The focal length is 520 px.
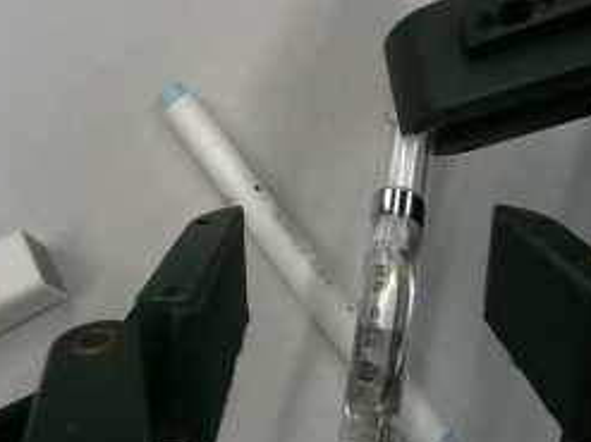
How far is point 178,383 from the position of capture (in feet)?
0.237

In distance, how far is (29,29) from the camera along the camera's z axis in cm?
19.5

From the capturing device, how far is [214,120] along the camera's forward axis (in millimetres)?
184

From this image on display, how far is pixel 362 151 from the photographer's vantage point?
18.1cm

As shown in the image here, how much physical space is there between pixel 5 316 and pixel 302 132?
107 mm

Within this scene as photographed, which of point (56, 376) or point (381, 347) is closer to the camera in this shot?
point (56, 376)

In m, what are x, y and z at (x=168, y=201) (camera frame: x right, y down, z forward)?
(-0.042, -0.007, 0.175)

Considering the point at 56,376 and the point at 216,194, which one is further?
the point at 216,194

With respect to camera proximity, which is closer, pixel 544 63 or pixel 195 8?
pixel 544 63

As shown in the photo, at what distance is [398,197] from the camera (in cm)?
10.7

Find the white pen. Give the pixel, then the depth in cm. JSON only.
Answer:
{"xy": [297, 268], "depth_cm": 15.6}

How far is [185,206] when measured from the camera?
174 mm

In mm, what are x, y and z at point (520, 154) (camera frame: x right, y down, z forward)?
(81, -24, 181)

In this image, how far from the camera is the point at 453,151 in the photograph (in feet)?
0.389

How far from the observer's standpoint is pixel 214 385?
0.083 m

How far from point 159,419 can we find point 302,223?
4.16 inches

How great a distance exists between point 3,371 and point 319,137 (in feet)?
0.401

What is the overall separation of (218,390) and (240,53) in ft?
0.459
